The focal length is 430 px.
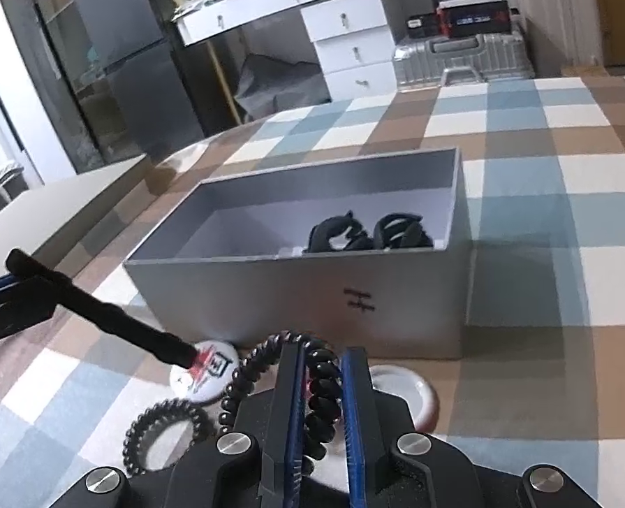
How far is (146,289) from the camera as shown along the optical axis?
23.9 centimetres

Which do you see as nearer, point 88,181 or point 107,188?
point 107,188

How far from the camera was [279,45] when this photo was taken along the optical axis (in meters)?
2.115

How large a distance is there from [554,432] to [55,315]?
392 mm

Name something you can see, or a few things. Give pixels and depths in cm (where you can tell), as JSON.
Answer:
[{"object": "black spiral hair tie", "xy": [320, 393]}, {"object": "box", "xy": [381, 299], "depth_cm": 18.0}, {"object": "white round badge", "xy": [408, 382], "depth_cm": 18.3}]

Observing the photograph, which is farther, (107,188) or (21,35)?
(21,35)

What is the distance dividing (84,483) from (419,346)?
157 millimetres

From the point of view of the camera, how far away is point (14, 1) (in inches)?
74.37

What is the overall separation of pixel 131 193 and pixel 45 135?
2.746 metres

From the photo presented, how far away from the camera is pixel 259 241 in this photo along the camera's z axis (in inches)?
12.35

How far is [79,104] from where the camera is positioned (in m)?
2.323

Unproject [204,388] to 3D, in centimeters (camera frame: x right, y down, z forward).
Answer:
(-5.8, 7.1, 21.7)

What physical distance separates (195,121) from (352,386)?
2.146 meters

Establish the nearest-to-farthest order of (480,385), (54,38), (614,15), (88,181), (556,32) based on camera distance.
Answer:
(480,385) → (88,181) → (556,32) → (614,15) → (54,38)

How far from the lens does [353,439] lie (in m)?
0.082

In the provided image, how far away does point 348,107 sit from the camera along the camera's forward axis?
1.862 ft

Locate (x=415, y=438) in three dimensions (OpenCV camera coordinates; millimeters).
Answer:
(21, 38, 80)

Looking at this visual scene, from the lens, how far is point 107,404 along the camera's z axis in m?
0.233
